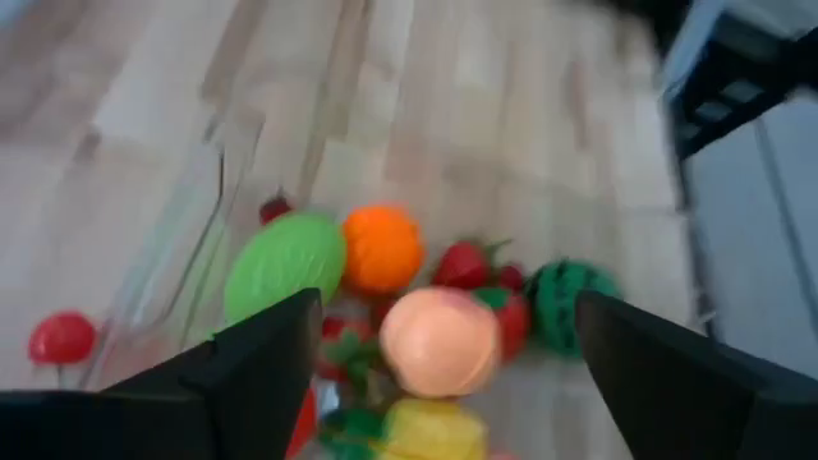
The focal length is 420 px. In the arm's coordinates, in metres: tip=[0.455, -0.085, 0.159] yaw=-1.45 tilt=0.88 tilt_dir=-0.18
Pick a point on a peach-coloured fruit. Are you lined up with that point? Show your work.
Peach-coloured fruit: at (439, 341)
Going straight down, the gripper lands at: (356, 375)
Error right in the image ≈ 0.026 m
Error up in the image ≈ 0.008 m
Image right, in the arm's axes = (cos(yaw), sin(yaw)) = (cos(-1.45), sin(-1.45)) = (0.121, -0.993)
Image up, in the arm's axes = (-sin(yaw), cos(yaw)) = (0.993, 0.121)
Move = error right * image right + error up * image up = 0.026 * (0.121, -0.993) + 0.008 * (0.993, 0.121) = (0.011, -0.025) m
New position = tip + move = (0.455, -0.085) + (0.011, -0.025) = (0.466, -0.110) m
Distance to move = sqrt(0.011^2 + (-0.025)^2) = 0.027 m
Lined up (within 0.02 m)? 0.027 >= 0.02, so no
